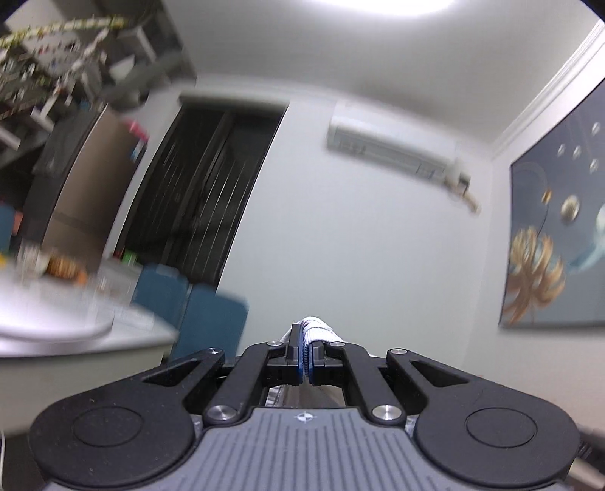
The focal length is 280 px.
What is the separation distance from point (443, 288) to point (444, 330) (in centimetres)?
25.0

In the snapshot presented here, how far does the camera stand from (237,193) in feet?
5.95

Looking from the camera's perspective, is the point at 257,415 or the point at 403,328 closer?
the point at 257,415

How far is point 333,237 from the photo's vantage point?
5.339 ft

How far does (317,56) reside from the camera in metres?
1.56

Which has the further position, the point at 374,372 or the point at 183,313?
the point at 183,313

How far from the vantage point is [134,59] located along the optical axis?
1.63 metres

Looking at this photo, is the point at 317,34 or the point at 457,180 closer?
the point at 317,34

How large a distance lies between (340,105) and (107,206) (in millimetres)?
1723

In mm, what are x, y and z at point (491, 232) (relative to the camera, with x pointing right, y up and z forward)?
(1244, 214, 1587)

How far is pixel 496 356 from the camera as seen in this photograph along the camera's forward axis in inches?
47.29

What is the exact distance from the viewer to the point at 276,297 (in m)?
1.58

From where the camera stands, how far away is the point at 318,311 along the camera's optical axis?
1.55 metres

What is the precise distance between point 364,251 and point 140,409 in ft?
5.25

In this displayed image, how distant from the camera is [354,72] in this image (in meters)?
1.60

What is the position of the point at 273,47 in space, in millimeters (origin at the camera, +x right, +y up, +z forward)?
(-220, 1528, 1546)

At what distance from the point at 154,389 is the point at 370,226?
1646 millimetres

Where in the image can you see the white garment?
(316, 328)
